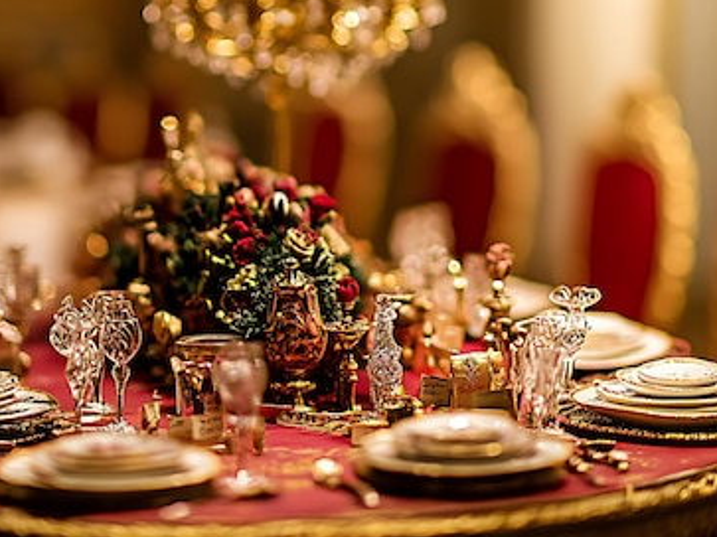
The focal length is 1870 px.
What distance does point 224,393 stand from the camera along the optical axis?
257 cm

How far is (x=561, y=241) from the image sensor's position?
8701mm

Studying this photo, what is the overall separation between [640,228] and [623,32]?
4.11 metres

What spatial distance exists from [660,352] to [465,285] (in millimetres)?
378

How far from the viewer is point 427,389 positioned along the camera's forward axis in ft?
9.54

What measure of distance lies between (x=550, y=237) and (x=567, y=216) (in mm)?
158

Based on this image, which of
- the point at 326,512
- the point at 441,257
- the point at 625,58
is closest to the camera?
the point at 326,512

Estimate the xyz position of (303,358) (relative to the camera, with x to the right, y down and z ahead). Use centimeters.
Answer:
(-9, 14, 293)

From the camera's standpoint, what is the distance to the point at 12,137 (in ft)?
22.8

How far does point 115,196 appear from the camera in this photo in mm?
3691

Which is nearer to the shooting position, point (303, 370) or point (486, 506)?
point (486, 506)

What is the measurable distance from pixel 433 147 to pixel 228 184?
2.51m

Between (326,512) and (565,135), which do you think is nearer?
(326,512)

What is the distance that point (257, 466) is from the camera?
2599 mm

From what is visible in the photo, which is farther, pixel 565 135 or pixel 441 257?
pixel 565 135

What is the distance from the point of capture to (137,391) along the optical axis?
313cm

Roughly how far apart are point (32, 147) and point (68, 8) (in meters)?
3.82

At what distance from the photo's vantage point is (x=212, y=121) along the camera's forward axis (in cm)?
838

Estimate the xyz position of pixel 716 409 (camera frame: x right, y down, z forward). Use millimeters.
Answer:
(526, 208, 2776)

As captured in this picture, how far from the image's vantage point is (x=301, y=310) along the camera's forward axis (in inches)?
115

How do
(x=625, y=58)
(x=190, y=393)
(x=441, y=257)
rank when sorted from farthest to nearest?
(x=625, y=58), (x=441, y=257), (x=190, y=393)

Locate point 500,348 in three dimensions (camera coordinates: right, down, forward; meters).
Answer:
(0.23, 0.13, 2.99)

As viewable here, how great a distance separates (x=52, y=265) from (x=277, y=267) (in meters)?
3.10
